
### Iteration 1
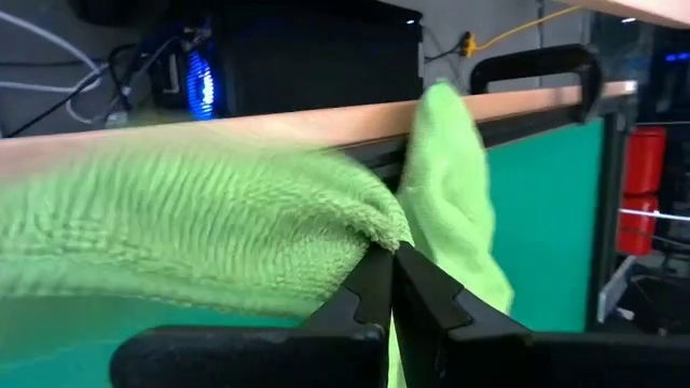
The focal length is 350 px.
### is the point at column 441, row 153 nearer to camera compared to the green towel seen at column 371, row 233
No


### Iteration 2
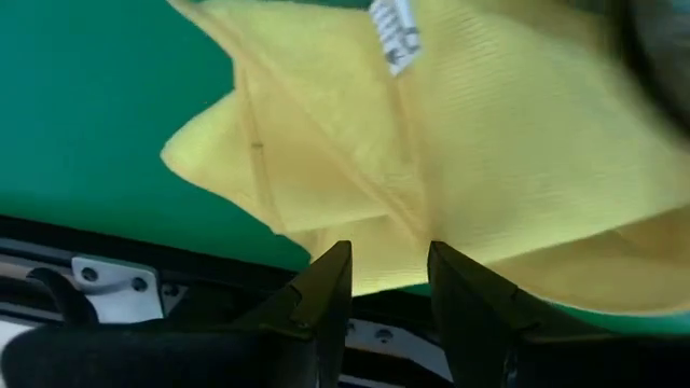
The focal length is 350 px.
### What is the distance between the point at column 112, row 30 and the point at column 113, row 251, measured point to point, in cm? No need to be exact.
12


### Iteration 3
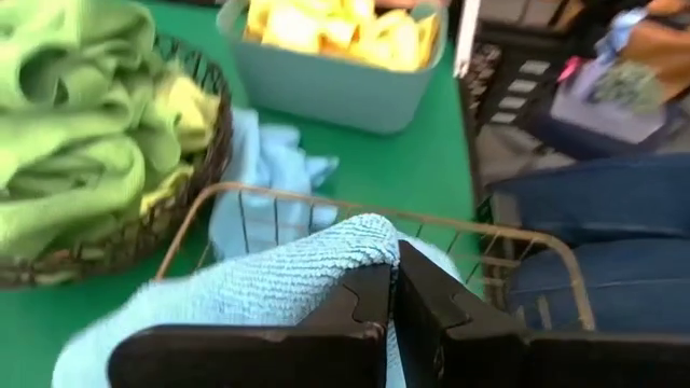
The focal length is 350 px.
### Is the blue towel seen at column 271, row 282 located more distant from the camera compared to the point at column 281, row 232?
No

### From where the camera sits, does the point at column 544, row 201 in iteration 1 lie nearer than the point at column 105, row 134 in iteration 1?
No


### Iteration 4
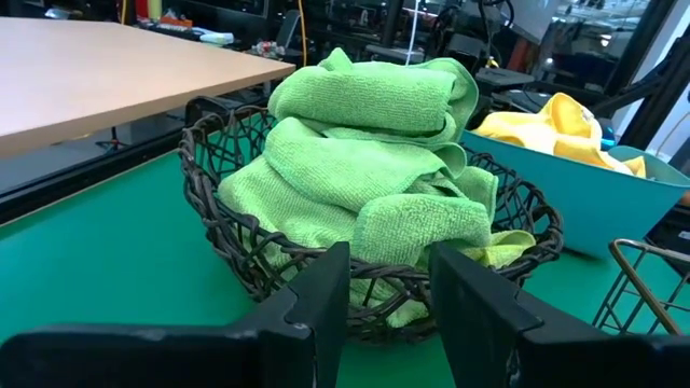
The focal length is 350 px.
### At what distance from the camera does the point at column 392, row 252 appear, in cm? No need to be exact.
20

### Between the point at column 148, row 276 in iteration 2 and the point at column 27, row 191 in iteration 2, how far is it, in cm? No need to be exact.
9

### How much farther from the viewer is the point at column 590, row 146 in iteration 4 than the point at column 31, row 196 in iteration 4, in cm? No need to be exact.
11

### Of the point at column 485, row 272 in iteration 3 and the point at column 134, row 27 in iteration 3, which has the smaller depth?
point at column 134, row 27 in iteration 3

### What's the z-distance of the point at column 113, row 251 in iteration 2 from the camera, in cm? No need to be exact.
20

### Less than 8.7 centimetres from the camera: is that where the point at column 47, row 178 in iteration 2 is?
No

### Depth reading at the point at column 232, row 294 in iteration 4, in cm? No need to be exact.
29

